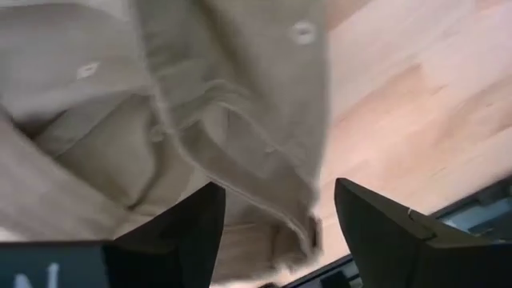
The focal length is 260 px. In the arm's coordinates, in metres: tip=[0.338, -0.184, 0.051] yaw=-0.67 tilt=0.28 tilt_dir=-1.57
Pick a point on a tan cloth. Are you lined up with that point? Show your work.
Tan cloth: at (148, 108)
Spot straight below the gripper: (282, 191)
Gap right in the picture ≈ -0.057 m
Gap up in the picture ≈ 0.022 m
Picture right, in the arm's axes = (cos(yaw), sin(yaw)) = (cos(-0.67), sin(-0.67)) = (0.784, -0.621)
Picture up, in the arm's axes = (-sin(yaw), cos(yaw)) = (0.621, 0.784)
Move = gap right * picture right + gap up * picture up = -0.057 * (0.784, -0.621) + 0.022 * (0.621, 0.784) = (-0.031, 0.053) m
Target = tip + move = (0.338, -0.184) + (-0.031, 0.053) = (0.307, -0.131) m
Distance to move = sqrt((-0.031)^2 + 0.053^2) = 0.061 m
Lined up (within 0.02 m)? 0.061 >= 0.02, so no
